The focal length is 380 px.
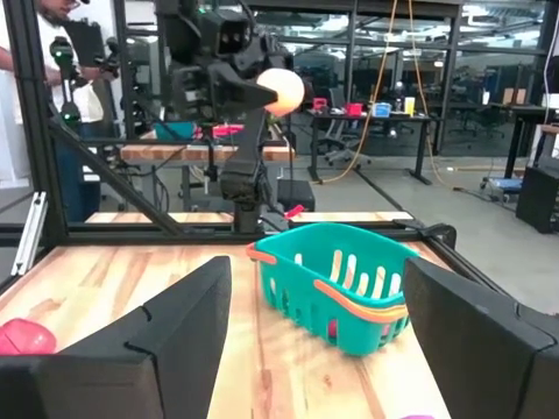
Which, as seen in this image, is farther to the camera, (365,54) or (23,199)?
(365,54)

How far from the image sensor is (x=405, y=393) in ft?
1.304

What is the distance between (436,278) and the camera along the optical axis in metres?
0.088

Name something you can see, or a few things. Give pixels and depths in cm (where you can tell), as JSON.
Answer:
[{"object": "basket", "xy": [335, 285], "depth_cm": 44.1}, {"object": "person", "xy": [90, 103]}]

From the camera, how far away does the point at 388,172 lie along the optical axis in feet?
16.593

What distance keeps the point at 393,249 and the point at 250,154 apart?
0.325 meters

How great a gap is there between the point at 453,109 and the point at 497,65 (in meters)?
0.735

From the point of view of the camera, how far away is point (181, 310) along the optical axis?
0.235ft

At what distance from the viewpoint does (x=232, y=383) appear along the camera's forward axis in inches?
16.09

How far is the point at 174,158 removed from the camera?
1.740 metres

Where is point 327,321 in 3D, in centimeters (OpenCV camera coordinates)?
(6.0, 13.8, 46.4)

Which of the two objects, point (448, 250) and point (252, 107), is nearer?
point (252, 107)

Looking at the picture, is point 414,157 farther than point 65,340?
Yes

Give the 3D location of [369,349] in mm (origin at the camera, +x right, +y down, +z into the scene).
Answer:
(105, 163, 435)

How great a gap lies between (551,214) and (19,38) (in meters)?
3.713

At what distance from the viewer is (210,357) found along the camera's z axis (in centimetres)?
8.5

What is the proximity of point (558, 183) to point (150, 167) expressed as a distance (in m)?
3.193

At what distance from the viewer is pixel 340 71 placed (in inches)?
182.08
